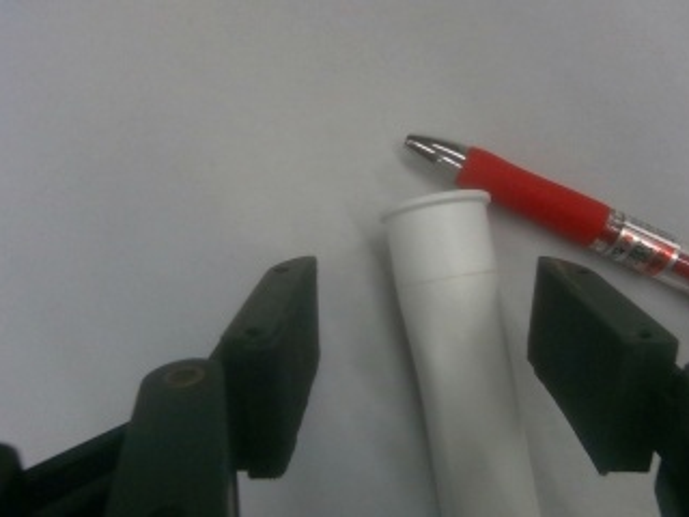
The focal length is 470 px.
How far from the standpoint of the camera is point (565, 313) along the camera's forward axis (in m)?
0.082

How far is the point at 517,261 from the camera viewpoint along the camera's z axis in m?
0.126

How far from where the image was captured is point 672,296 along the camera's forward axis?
0.121 m

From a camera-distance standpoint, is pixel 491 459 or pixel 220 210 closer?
pixel 491 459

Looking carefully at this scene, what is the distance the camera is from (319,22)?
0.455 ft

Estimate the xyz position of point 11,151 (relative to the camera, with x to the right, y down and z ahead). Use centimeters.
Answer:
(-9.2, -3.0, 13.8)

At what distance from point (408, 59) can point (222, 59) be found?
2.12 inches

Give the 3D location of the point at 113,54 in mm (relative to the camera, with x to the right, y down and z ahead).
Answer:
(-67, -59, 141)

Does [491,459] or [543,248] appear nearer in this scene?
[491,459]

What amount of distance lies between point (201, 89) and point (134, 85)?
0.019 metres

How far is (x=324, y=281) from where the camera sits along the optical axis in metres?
0.129

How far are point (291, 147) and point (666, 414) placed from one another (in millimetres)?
108

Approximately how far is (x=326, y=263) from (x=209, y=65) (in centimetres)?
6.7

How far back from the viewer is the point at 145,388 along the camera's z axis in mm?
63

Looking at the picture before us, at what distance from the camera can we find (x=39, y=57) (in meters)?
0.141

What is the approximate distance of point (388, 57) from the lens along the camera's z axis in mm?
136

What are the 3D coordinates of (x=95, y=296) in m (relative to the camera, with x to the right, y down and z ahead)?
(-0.067, 0.010, 0.133)

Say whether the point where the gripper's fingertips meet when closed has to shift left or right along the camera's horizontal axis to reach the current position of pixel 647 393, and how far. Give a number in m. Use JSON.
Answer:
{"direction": "right", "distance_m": 0.026}

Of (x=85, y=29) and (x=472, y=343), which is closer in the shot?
(x=472, y=343)

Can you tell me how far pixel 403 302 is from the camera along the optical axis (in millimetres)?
112

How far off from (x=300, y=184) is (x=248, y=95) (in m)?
0.030

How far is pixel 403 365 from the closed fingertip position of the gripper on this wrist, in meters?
0.026

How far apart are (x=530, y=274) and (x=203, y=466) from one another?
10.1 cm

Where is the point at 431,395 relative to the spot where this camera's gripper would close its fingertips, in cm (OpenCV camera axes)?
(0.3, 2.6, -0.2)

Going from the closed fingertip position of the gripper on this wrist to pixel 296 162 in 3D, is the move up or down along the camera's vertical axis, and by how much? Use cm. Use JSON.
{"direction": "up", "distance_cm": 3.4}
